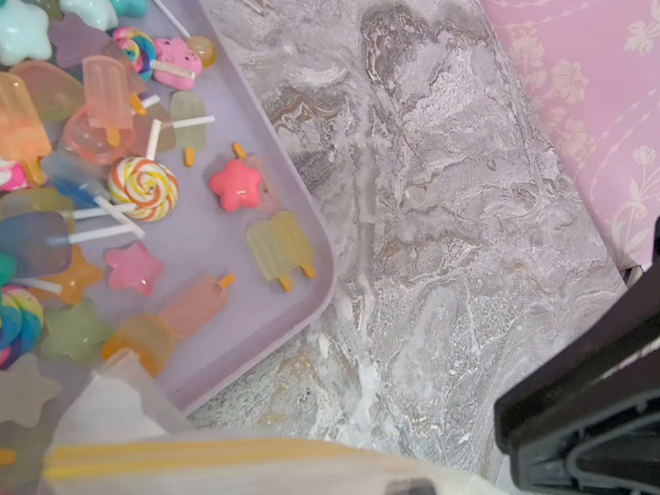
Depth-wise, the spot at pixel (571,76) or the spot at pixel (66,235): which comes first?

The spot at pixel (66,235).

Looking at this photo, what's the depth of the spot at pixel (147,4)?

0.236 metres.

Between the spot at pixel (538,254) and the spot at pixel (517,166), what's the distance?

0.085 metres.

